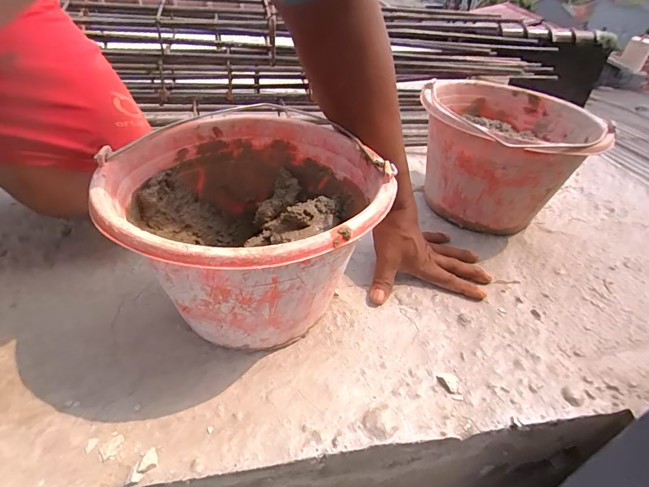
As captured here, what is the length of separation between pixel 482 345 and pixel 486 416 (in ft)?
0.275

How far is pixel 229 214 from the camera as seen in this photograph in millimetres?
465

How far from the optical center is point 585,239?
1.956 ft

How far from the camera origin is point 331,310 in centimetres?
43.6

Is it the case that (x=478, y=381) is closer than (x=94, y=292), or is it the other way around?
(x=478, y=381)

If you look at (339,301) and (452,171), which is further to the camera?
(452,171)

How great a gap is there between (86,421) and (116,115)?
32.0 centimetres

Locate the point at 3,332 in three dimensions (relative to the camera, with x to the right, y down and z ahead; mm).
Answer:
(-320, 89, 390)

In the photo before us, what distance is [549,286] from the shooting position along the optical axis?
50.2cm

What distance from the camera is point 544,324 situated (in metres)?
0.442

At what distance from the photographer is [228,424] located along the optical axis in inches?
12.92

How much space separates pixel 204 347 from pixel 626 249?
616 millimetres

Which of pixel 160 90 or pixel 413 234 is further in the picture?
pixel 160 90

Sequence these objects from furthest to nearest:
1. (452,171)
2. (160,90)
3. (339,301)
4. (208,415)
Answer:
(160,90) > (452,171) > (339,301) > (208,415)

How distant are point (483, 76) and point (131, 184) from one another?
871mm

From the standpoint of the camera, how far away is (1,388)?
0.343 meters

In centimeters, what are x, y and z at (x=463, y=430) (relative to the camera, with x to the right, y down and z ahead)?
(12.0, 16.0, 33.6)

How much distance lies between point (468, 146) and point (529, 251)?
18.1 centimetres

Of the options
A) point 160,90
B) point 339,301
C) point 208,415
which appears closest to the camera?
point 208,415

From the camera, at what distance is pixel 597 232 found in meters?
0.636

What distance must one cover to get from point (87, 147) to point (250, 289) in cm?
27.5

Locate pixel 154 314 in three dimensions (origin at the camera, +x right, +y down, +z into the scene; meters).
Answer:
(-0.187, 0.078, 0.431)

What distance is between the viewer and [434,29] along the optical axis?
153.0 cm
